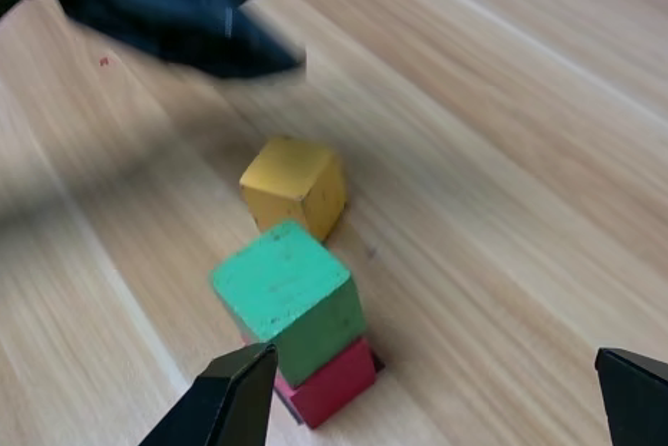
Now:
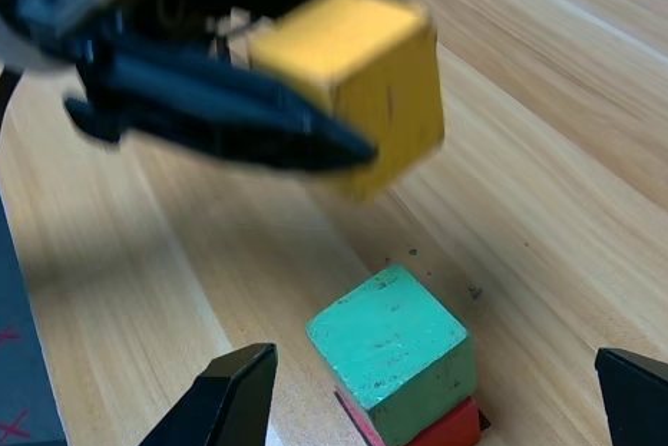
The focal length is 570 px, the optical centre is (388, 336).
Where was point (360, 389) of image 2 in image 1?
[258, 326]
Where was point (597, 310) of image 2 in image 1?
[476, 263]
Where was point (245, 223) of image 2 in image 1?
[150, 195]
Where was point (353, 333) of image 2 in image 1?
[251, 279]
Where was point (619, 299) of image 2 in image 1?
[495, 253]
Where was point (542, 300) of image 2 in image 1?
[429, 256]
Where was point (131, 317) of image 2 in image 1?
[37, 288]
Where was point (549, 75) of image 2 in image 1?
[435, 55]
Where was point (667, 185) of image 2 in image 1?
[536, 154]
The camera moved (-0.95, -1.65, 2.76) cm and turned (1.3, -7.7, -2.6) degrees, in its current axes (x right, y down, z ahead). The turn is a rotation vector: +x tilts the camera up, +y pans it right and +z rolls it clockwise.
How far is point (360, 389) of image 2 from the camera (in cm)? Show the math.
Match in image 1: (258, 326)
Lens distortion: small
With the camera's turn undone = (258, 326) rotated by (-1.3, 7.7, 2.6) degrees = (337, 335)
Disparity in y = 335 − 389 = -54 px
Pixels from centre = 335 − 336 = -1 px
Depth = (focal length × move down − pixels from centre × move ahead) / disparity = (570 × (-1.65) − (-1) × 2.76) / (-54) = (-940.5 − (-2.76)) / (-54) = -937.74 / (-54) = 17.4 cm
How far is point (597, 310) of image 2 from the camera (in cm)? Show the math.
Match in image 1: (476, 263)
Lens distortion: small
With the camera's turn undone = (476, 263) rotated by (-1.3, 7.7, 2.6) degrees = (559, 280)
Disparity in x = 559 − 597 = -38 px
Pixels from centre = 559 − 388 = 171 px
Depth = (focal length × move right − pixels from centre × move ahead) / disparity = (570 × (-0.95) − 171 × 2.76) / (-38) = (-541.5 − 471.96) / (-38) = -1013.46 / (-38) = 26.7 cm
